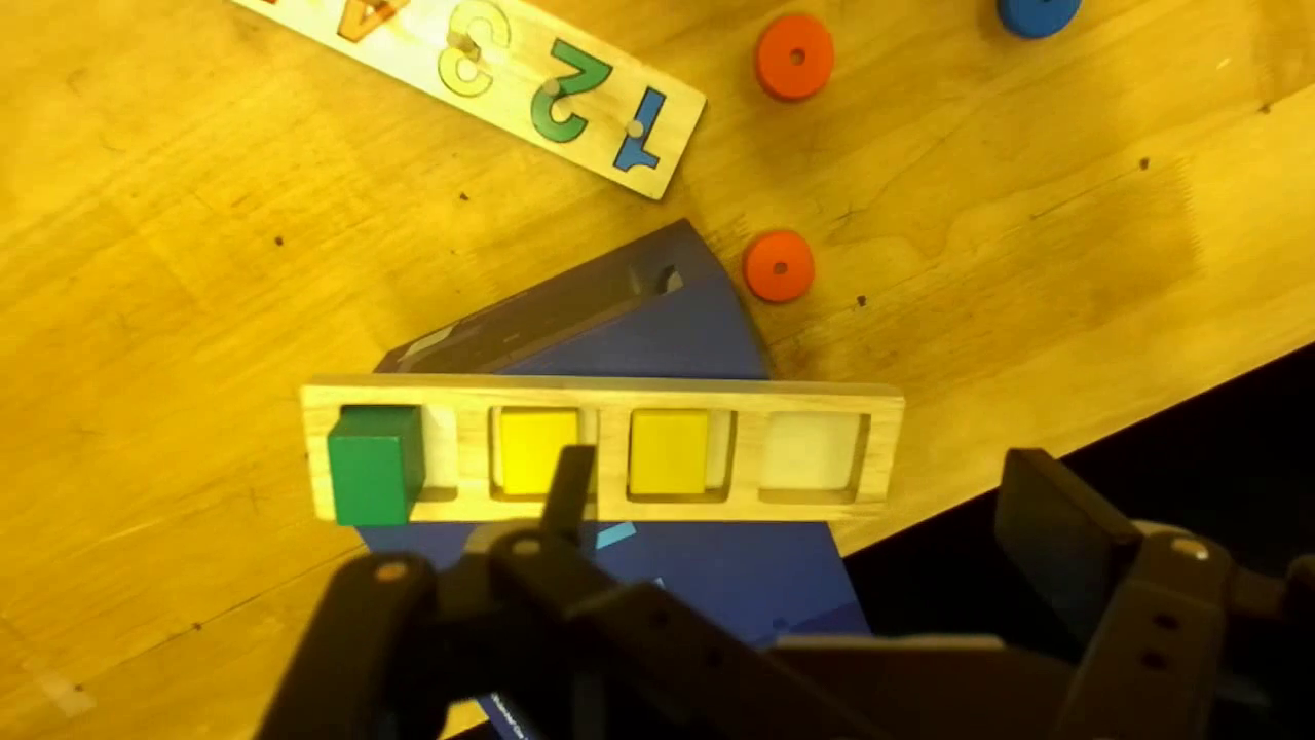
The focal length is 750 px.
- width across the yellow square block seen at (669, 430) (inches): 1.1
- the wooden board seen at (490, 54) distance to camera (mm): 334
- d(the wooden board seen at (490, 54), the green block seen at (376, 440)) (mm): 187
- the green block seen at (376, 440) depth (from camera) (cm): 24.4
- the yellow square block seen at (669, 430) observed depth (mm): 278
